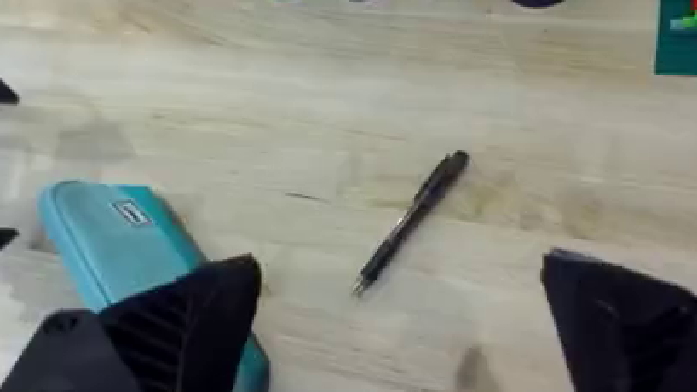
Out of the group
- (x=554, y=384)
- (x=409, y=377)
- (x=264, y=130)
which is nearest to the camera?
(x=554, y=384)

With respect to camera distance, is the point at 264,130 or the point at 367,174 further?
the point at 264,130

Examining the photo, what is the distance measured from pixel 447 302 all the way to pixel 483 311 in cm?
2.8

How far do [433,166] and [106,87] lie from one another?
343 mm

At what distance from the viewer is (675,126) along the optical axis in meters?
0.460

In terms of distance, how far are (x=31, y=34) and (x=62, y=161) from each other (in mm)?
167

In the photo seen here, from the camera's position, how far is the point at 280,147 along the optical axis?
1.821ft

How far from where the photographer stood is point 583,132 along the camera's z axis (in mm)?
479

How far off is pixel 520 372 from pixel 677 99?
24.2 centimetres

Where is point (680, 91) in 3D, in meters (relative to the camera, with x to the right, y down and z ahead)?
(0.257, -0.082, 0.468)

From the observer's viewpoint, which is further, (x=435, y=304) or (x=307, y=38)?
(x=307, y=38)

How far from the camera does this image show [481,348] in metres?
0.444

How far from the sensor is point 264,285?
51.2 cm

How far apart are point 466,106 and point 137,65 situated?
33.1 centimetres

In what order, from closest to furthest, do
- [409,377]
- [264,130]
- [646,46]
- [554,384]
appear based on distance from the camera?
[554,384] → [409,377] → [646,46] → [264,130]

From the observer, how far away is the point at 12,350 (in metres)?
0.561

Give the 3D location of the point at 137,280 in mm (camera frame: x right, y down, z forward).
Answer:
(-150, 61, 456)

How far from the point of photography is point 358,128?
0.539m

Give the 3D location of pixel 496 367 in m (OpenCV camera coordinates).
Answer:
(0.106, 0.123, 0.436)

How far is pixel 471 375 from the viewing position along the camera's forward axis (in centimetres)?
44.0

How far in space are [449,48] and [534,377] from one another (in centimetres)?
28.4

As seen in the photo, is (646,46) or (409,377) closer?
(409,377)

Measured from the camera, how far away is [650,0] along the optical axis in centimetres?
50.3
